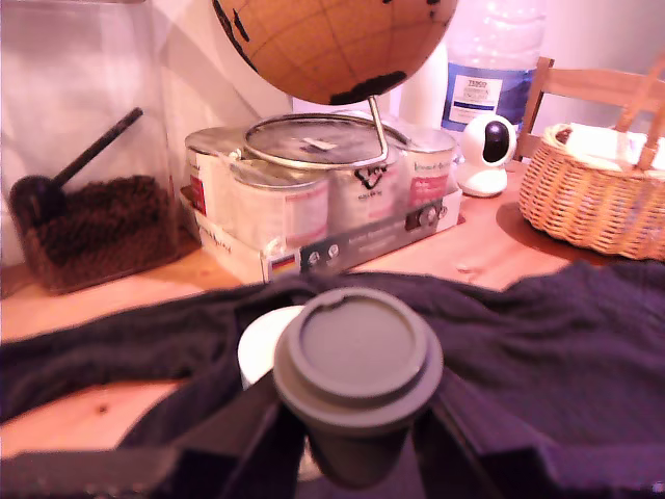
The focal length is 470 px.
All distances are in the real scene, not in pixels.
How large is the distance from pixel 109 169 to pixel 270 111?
0.732 ft

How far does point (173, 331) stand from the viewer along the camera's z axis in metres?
0.41

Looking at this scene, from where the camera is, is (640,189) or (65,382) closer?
(65,382)

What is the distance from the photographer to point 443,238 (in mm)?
607

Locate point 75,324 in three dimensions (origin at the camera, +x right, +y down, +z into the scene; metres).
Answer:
(-0.218, 0.060, 0.396)

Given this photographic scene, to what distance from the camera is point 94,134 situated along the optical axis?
0.49 meters

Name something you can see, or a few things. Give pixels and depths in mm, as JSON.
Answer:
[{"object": "dark coffee capsule", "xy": [357, 358], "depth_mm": 84}]

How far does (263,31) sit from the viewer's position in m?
0.41

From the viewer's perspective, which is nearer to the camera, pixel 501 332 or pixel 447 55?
pixel 501 332

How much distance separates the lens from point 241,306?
0.39 metres

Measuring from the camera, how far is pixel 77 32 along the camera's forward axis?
1.464 feet

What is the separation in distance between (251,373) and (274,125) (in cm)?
37.4

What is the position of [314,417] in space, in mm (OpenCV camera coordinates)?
(-3, 27, 77)

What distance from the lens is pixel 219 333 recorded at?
41.1cm

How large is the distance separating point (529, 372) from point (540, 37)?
577 mm

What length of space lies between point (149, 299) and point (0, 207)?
178mm

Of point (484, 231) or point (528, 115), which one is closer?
point (484, 231)

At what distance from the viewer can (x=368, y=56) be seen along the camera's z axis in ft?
1.34
